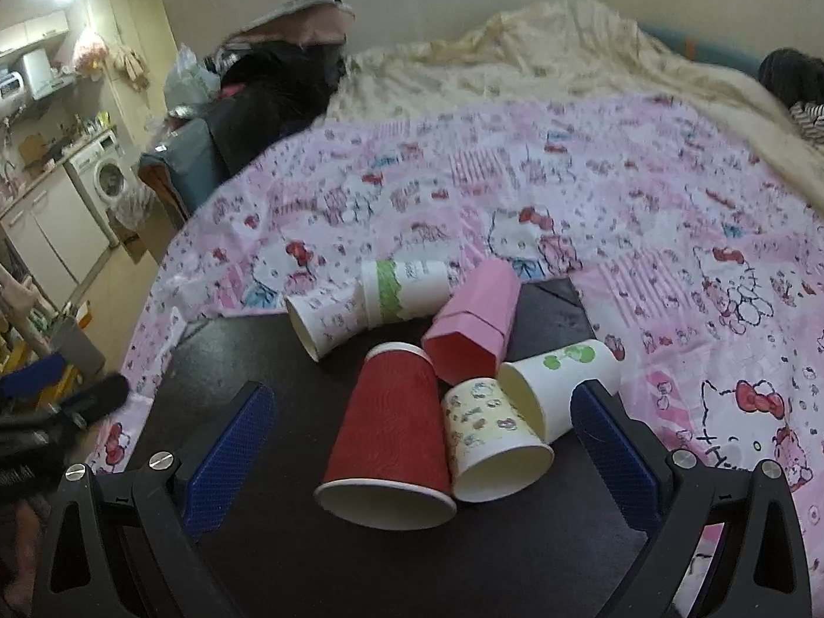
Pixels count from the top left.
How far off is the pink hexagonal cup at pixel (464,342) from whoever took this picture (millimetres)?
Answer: About 268 mm.
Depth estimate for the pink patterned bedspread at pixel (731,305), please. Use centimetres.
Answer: About 28.4 cm.
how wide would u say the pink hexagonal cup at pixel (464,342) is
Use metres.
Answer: I'd estimate 0.060 m.
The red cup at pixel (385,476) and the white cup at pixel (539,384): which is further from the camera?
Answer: The white cup sits farther back.
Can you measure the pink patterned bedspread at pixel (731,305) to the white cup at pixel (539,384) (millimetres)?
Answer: Around 269 mm, point to point.
